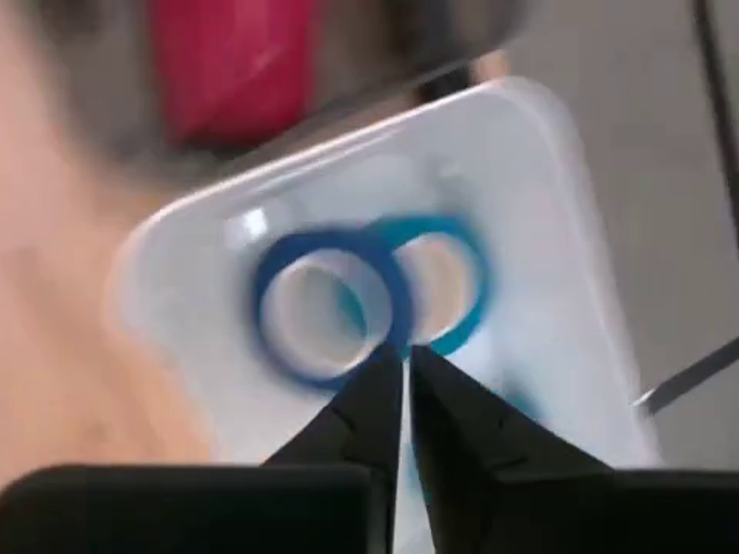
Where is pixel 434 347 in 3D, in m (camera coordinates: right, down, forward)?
(0.027, 0.029, 0.208)

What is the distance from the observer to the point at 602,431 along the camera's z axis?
0.19 m

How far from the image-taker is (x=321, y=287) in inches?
7.71

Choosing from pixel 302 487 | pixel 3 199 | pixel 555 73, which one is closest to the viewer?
pixel 302 487

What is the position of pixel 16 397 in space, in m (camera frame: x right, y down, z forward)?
(-0.131, 0.045, 0.181)

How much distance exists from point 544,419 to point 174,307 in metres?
0.17

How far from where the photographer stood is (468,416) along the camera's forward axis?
0.07 m

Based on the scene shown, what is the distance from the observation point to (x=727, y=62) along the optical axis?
4.081 ft

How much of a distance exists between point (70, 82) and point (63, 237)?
5.6 cm

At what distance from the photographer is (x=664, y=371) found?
1266mm

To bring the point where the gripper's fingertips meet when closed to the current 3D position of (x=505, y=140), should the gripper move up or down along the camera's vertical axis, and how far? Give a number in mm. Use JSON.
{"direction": "up", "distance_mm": 64}

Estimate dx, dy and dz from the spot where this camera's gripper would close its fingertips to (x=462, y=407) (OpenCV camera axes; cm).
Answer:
(0.6, 0.0, -3.4)

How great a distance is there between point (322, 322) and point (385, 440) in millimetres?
138

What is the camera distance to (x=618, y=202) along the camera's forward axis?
3.892ft

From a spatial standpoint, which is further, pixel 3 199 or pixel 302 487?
pixel 3 199

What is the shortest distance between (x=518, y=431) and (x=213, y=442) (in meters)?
0.17

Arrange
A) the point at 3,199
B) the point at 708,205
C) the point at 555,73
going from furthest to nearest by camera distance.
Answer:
1. the point at 708,205
2. the point at 555,73
3. the point at 3,199

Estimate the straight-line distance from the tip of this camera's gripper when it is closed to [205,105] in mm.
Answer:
98

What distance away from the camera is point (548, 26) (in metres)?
1.06

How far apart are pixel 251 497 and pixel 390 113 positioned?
7.99 inches

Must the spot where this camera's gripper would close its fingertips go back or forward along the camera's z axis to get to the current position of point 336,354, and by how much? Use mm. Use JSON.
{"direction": "forward", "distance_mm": 94}

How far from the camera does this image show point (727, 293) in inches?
51.89

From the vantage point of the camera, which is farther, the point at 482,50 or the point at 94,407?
the point at 482,50

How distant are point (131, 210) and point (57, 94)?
47 mm

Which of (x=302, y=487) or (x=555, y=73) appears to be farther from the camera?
(x=555, y=73)

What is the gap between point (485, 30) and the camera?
225 mm

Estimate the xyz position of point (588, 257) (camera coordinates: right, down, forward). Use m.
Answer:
(0.071, -0.006, 0.163)
